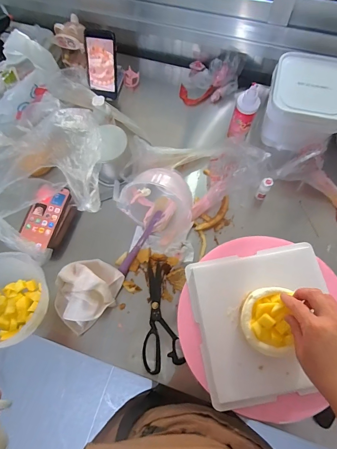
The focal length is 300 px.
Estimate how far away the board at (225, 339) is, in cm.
48.6
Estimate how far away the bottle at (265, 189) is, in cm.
67.2
